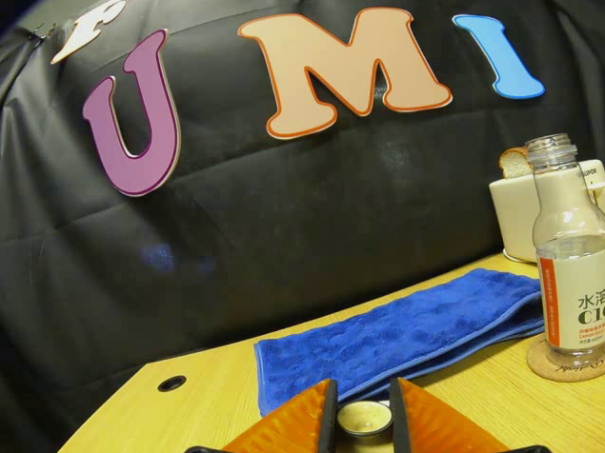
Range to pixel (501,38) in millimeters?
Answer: roughly 465 millimetres
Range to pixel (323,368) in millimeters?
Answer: roughly 263 millimetres
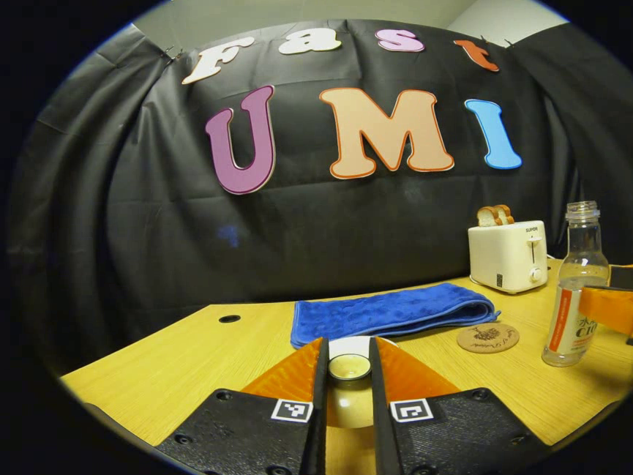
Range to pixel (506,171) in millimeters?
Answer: roughly 513 millimetres
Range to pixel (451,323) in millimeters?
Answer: roughly 282 millimetres
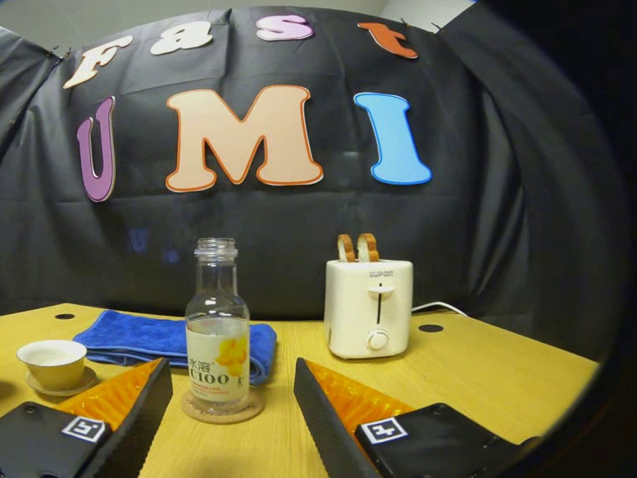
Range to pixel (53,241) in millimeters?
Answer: roughly 523 millimetres
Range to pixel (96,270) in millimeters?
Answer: roughly 546 millimetres
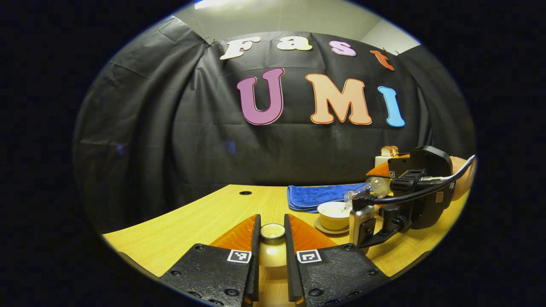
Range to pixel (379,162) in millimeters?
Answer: roughly 510 millimetres
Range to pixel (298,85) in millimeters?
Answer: roughly 600 millimetres
